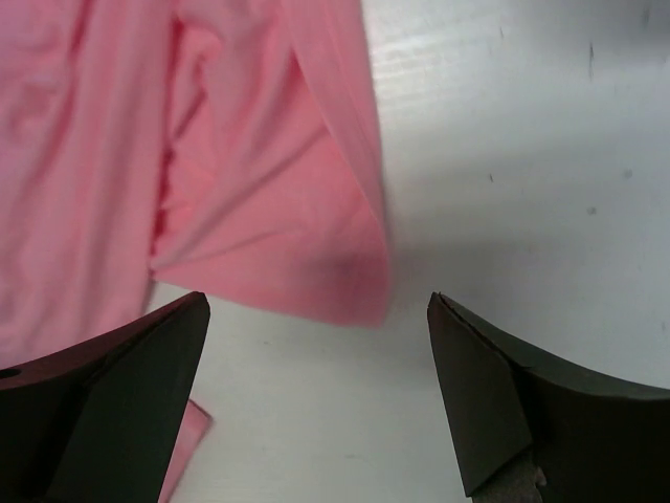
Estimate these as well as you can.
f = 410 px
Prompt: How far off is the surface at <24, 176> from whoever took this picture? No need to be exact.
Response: 26cm

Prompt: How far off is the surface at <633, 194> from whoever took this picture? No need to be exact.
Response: 20cm

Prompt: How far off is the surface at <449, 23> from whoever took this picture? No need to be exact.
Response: 19cm

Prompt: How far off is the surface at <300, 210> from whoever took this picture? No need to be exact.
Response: 23cm

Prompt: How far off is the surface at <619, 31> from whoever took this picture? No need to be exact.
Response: 18cm

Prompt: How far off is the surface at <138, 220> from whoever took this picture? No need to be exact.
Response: 25cm

